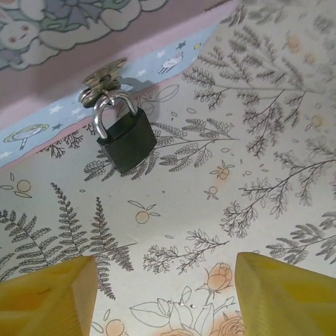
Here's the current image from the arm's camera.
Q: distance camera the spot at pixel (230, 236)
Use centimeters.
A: 18.7 centimeters
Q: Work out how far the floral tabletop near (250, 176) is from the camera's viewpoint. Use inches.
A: 7.8 inches
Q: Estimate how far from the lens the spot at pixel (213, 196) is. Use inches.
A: 7.4 inches
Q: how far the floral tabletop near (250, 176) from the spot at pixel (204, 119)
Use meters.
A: 0.052 meters
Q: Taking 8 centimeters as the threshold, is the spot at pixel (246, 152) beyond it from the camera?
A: Yep
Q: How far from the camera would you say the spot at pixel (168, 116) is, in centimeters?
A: 18.9 centimeters
